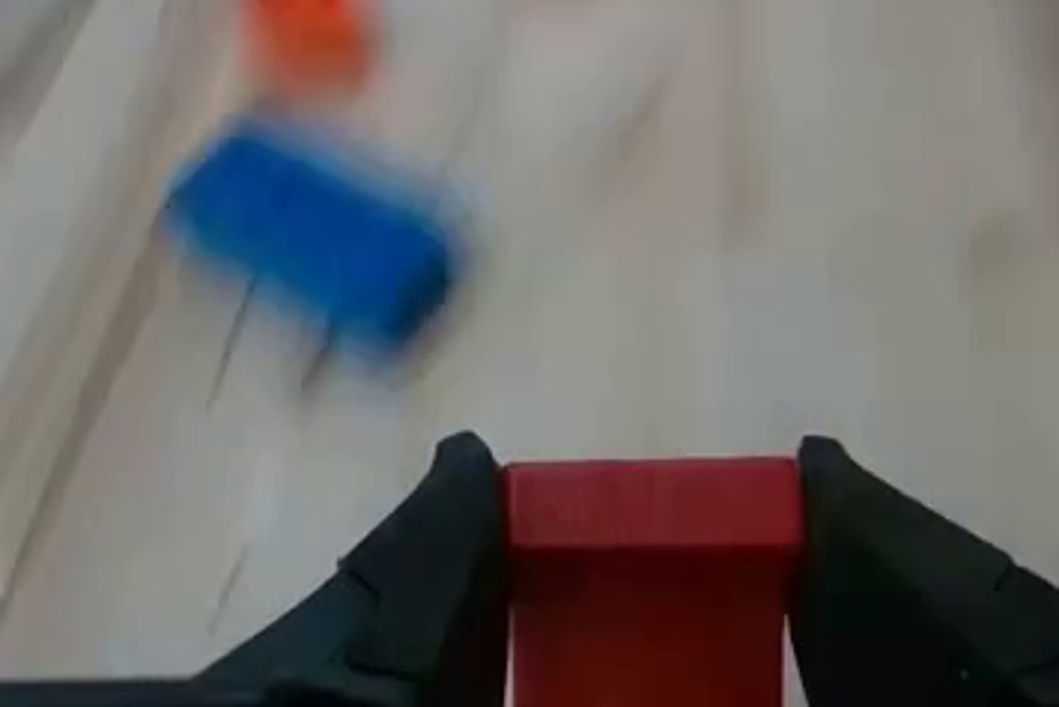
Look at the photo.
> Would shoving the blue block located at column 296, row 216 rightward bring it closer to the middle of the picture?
yes
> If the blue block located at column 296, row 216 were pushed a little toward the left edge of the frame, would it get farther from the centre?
yes
